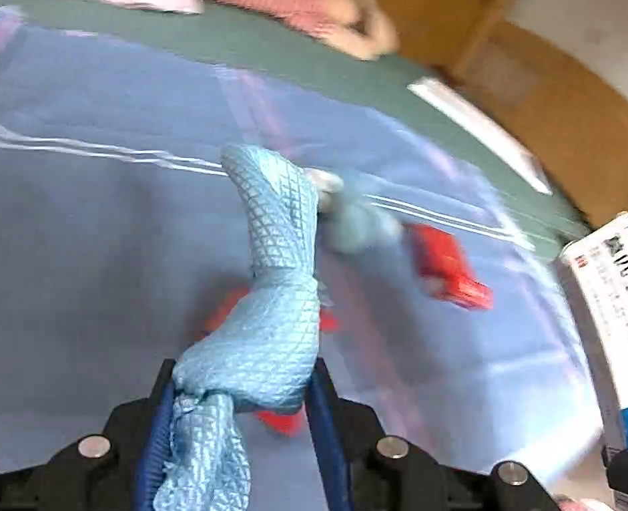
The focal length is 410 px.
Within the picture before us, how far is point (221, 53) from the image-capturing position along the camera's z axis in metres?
0.602

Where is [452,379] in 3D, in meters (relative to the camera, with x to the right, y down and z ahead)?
(0.118, 0.100, 0.318)

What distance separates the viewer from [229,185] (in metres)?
0.348

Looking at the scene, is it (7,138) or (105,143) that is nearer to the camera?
(7,138)

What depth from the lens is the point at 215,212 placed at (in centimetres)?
31.5

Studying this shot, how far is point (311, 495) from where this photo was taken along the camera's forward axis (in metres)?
0.197

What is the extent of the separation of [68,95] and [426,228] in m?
0.397

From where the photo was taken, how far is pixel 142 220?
27.1cm

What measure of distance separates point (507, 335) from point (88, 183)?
43.4 centimetres

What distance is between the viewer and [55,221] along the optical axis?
0.229 m

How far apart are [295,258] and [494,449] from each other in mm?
283

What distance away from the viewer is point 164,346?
0.215 m

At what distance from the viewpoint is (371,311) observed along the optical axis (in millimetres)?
326

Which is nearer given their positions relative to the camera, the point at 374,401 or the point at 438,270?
the point at 374,401

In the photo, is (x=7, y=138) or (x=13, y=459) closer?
(x=13, y=459)

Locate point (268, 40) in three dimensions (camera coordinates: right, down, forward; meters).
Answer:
(-0.081, -0.459, 0.790)

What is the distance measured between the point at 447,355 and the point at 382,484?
0.959 ft

